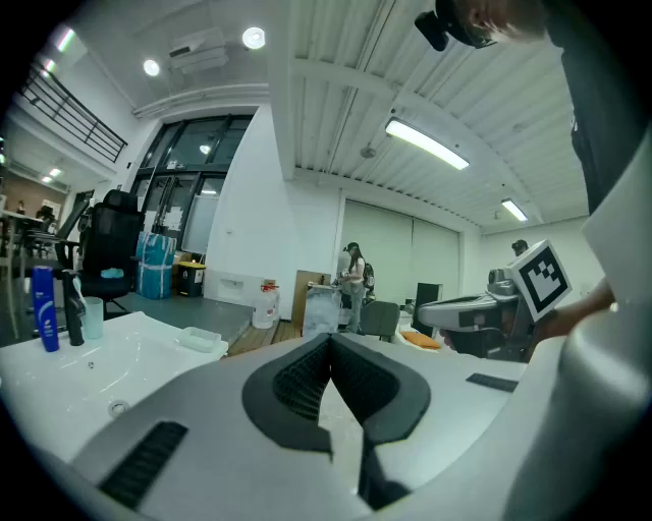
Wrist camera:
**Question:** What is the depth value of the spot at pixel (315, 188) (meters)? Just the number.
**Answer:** 2.742

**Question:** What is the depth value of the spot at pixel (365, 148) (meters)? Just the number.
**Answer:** 1.569

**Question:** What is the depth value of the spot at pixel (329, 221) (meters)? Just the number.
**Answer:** 2.762

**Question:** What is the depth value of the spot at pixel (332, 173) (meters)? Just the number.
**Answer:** 2.734

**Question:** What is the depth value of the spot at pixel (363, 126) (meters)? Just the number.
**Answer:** 1.543

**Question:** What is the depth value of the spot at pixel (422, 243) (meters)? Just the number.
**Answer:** 3.246

